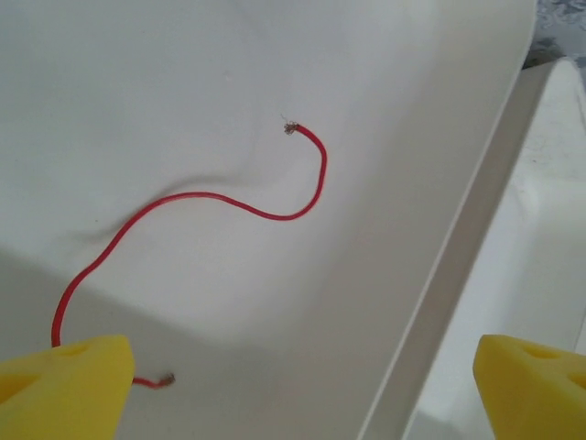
- Sideways and up-down adjustment to point the claw at the white tray near x=133, y=100?
A: 3.0 inches to the right, 2.0 inches down
B: 3.0 inches to the left, 2.0 inches up
C: 3.0 inches to the right, 2.0 inches up
D: 3.0 inches to the left, 2.0 inches down
- B
- Along the line the hand is pointing, how far ahead of the fingertips does the white tray near x=133, y=100 lie?
A: 3.9 inches
B: 2.4 inches
- A
